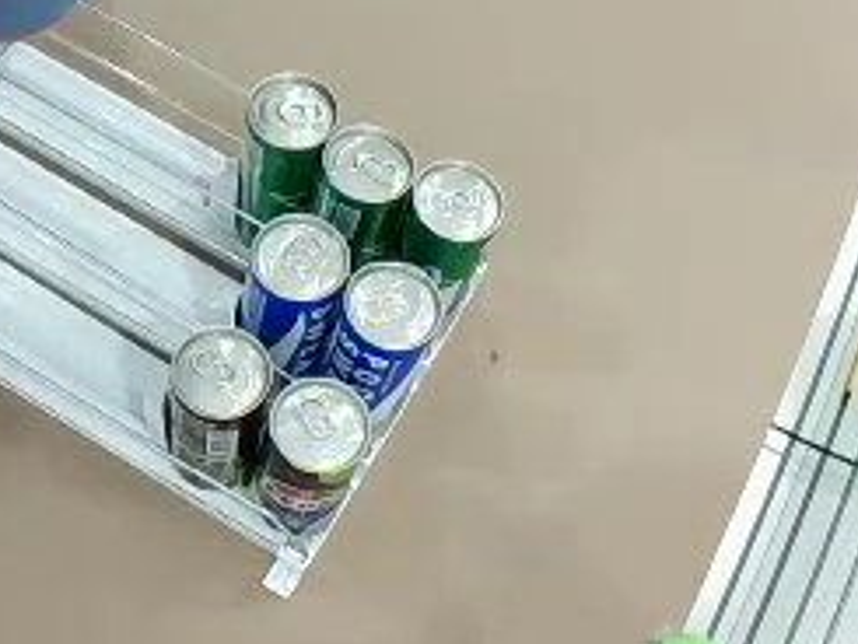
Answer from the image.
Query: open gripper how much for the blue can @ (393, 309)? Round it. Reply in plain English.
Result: I'd put it at 4 cm.
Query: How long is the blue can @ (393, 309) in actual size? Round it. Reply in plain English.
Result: 7 cm end to end.
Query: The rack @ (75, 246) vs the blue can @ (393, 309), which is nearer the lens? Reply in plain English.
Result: It looks like the blue can is nearer.
